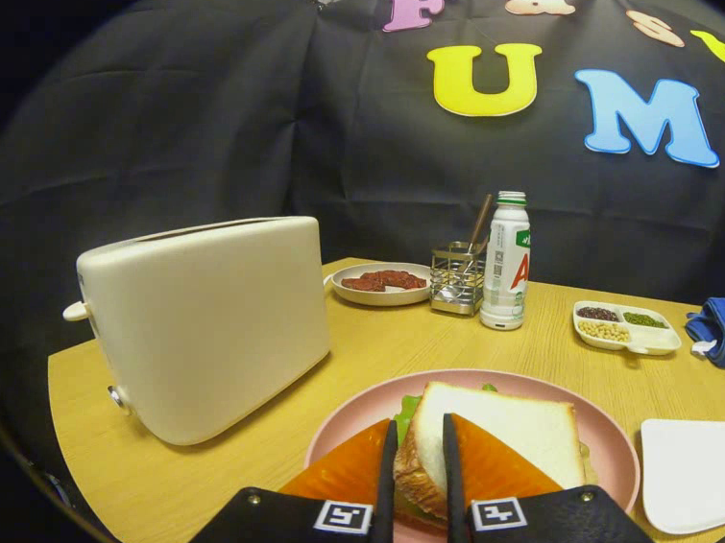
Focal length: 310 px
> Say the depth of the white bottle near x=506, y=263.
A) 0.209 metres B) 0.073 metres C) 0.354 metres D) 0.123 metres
C
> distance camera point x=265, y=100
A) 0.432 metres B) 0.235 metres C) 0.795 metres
C
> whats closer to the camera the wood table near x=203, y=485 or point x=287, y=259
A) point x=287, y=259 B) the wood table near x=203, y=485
B
